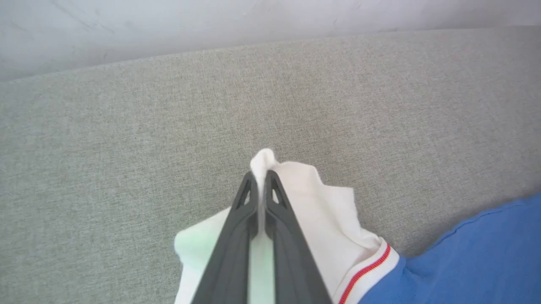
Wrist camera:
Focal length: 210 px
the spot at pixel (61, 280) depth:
5.2 inches.
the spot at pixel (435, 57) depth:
9.5 inches.
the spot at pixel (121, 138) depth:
6.5 inches.
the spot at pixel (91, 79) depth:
7.2 inches.
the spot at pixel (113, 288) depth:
5.3 inches.
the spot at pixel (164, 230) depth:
5.8 inches.
